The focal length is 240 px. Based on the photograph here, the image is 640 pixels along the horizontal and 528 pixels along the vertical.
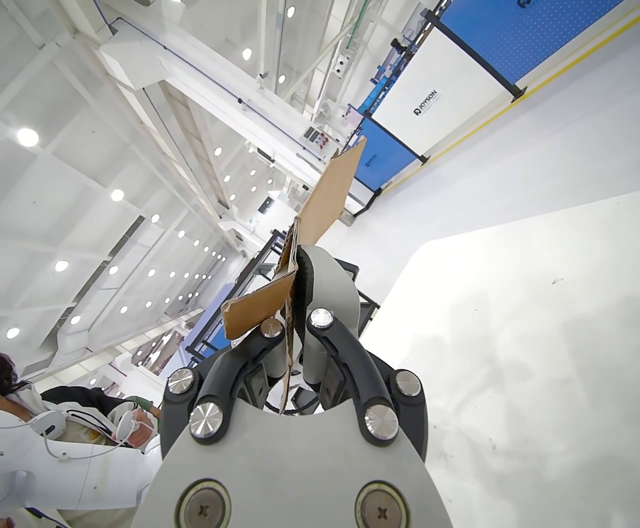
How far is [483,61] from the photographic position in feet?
6.778

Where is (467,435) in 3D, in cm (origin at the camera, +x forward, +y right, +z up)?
(27.1, 20.1, -22.3)

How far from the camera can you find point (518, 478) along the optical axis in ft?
0.656

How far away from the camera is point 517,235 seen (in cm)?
38.9

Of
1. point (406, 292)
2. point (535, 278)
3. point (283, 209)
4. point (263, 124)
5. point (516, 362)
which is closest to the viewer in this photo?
point (516, 362)

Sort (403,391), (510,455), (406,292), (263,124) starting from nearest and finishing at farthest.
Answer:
(403,391) → (510,455) → (406,292) → (263,124)

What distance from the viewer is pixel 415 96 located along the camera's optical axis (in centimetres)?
284.1

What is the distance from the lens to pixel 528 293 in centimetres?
31.2

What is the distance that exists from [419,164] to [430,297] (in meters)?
3.844

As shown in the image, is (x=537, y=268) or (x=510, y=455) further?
(x=537, y=268)

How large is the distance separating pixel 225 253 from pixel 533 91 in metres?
6.520

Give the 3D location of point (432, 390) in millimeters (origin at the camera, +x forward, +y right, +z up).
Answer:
(357, 199, -213)

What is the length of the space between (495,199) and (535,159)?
1.127 ft

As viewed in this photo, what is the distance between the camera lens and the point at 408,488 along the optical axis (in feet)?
0.153

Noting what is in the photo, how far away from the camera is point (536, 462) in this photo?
19.5 centimetres

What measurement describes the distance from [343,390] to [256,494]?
3.5 centimetres

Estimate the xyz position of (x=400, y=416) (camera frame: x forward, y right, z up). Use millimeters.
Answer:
(63, 26, -44)

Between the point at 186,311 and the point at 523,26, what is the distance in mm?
7498

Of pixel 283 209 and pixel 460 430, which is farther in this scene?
pixel 283 209

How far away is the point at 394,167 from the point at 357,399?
445.1cm

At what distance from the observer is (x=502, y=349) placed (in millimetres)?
299

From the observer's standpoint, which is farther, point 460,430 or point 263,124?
point 263,124

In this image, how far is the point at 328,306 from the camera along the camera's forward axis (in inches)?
3.74
